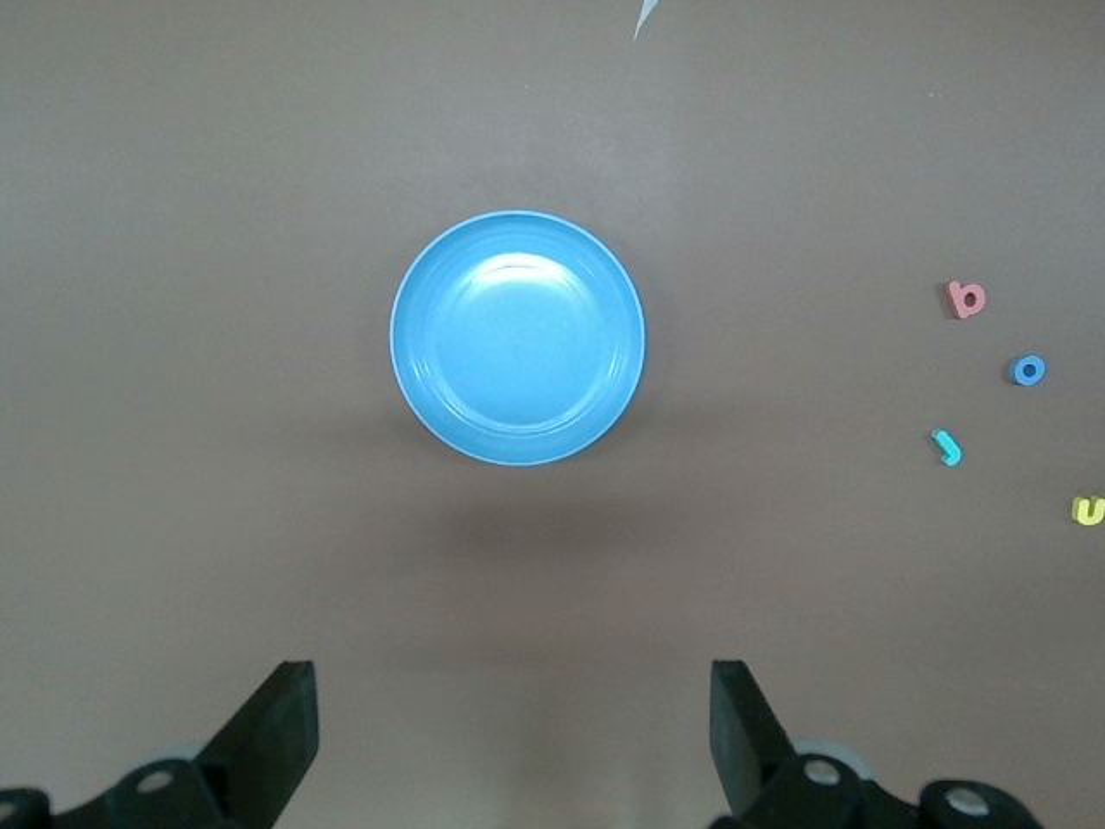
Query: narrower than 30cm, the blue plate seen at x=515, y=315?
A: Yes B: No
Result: A
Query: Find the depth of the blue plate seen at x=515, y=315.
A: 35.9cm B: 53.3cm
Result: B
